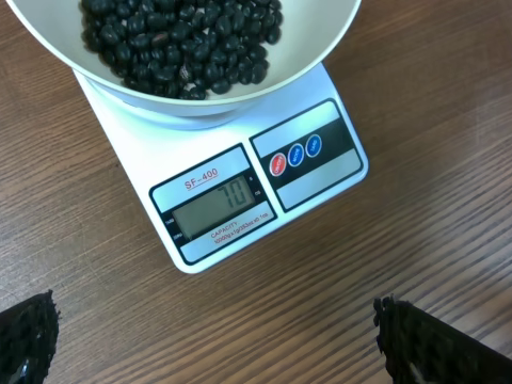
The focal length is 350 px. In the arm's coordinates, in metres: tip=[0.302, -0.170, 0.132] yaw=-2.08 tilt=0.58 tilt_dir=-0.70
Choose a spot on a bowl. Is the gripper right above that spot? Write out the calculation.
Bowl: at (318, 19)
Going straight down, the gripper lands at: (199, 267)
Offset right in the picture ~ 0.057 m
Offset up in the picture ~ 0.135 m
Picture right, in the arm's axes = (cos(yaw), sin(yaw)) = (cos(-2.08), sin(-2.08)) = (-0.487, -0.873)
Picture up, in the arm's axes = (-sin(yaw), cos(yaw)) = (0.873, -0.487)
Move = offset right * picture right + offset up * picture up = 0.057 * (-0.487, -0.873) + 0.135 * (0.873, -0.487) = (0.090, -0.116) m
Target = tip + move = (0.302, -0.170) + (0.090, -0.116) = (0.392, -0.286) m
Distance to move = sqrt(0.090**2 + (-0.116)**2) = 0.147 m
Lined up (within 0.02 m)? 0.147 >= 0.02, so no
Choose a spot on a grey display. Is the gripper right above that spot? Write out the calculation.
Grey display: at (228, 198)
Going straight down, the gripper lands at: (199, 267)
Offset right in the picture ~ 0.019 m
Offset up in the picture ~ 0.045 m
Picture right, in the arm's axes = (cos(yaw), sin(yaw)) = (cos(-2.08), sin(-2.08)) = (-0.487, -0.873)
Picture up, in the arm's axes = (-sin(yaw), cos(yaw)) = (0.873, -0.487)
Move = offset right * picture right + offset up * picture up = 0.019 * (-0.487, -0.873) + 0.045 * (0.873, -0.487) = (0.030, -0.039) m
Target = tip + move = (0.302, -0.170) + (0.030, -0.039) = (0.332, -0.209) m
Distance to move = sqrt(0.030**2 + (-0.039)**2) = 0.049 m
Lined up (within 0.02 m)? 0.049 >= 0.02, so no
